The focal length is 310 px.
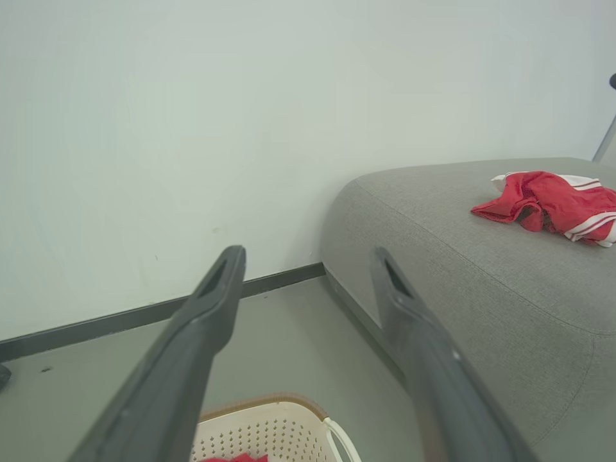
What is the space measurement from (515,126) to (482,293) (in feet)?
2.673

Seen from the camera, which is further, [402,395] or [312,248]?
[312,248]

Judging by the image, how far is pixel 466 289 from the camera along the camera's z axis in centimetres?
43.0

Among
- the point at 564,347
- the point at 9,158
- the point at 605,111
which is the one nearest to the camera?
the point at 564,347

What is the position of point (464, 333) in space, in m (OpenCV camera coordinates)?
(0.221, 0.144, 0.425)

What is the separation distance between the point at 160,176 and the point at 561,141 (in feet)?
4.635

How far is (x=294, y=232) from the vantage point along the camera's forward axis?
2.418ft

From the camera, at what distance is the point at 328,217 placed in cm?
68.6

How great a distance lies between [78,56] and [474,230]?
0.614 meters

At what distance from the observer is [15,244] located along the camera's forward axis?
0.456m

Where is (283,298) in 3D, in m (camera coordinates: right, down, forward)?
(-0.060, 0.169, 0.769)

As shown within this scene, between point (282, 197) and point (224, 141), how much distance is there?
6.91 inches

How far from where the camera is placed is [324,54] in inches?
22.36

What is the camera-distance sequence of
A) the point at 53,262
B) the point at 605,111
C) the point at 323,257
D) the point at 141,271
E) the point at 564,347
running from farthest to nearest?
the point at 605,111, the point at 323,257, the point at 141,271, the point at 53,262, the point at 564,347

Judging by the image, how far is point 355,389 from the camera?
579 millimetres

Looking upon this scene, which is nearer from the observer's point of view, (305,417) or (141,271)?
(305,417)

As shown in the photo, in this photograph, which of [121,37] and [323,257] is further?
[323,257]

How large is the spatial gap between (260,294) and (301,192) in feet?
0.907

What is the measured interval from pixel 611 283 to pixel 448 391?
51.0 cm

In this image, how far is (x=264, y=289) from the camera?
77.0cm

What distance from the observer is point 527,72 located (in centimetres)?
85.3

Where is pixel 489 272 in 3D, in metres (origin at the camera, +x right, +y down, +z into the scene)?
(0.251, 0.057, 0.420)

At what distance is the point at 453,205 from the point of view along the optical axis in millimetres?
541
